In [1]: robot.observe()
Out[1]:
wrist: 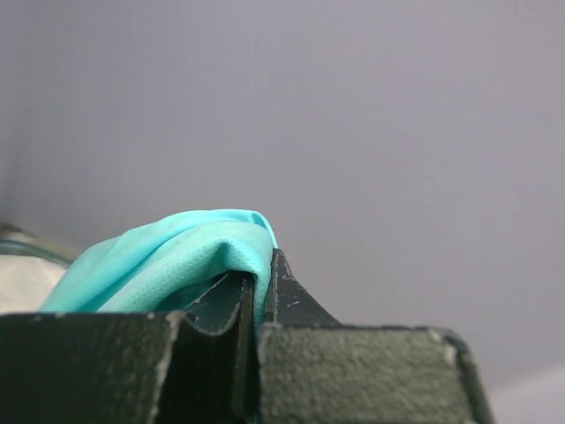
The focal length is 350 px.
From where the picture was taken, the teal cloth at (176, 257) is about 4 inches away.
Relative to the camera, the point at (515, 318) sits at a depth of 28 inches.
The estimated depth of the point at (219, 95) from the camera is 18 inches.
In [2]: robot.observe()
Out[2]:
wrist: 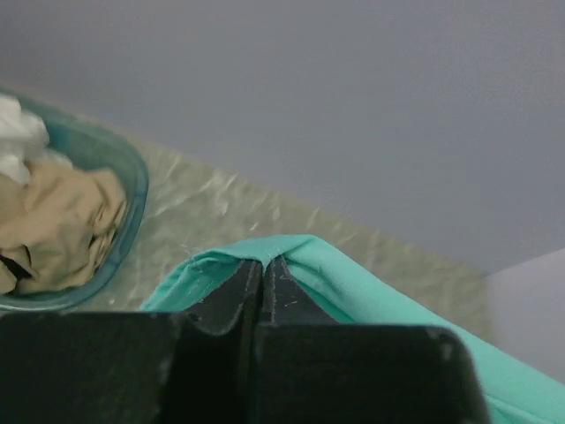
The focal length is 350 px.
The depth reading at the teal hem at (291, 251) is 7 inches.
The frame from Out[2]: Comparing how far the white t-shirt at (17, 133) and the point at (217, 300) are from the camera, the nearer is the point at (217, 300).
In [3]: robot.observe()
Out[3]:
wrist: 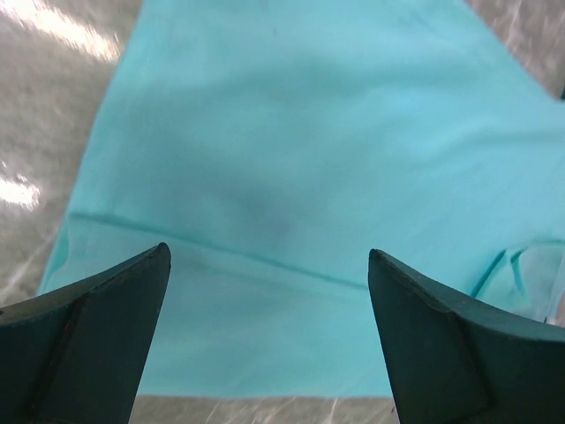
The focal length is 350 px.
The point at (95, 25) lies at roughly 6 inches from the camera.
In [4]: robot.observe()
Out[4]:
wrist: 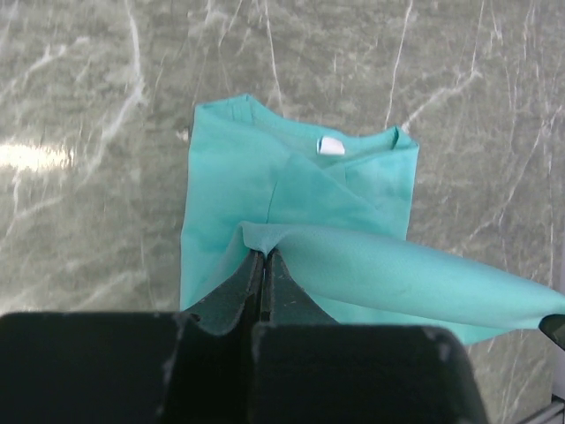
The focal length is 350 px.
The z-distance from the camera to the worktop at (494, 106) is 17 inches.
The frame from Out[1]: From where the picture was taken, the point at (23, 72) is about 18 inches away.
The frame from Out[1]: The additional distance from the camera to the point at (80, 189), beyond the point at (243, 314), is 20 inches.
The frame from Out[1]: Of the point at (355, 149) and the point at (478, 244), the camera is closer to the point at (355, 149).
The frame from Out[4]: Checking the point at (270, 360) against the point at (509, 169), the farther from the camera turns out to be the point at (509, 169).
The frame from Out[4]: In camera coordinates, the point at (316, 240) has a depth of 6 inches.
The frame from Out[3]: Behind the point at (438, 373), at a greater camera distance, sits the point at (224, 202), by 5 inches.
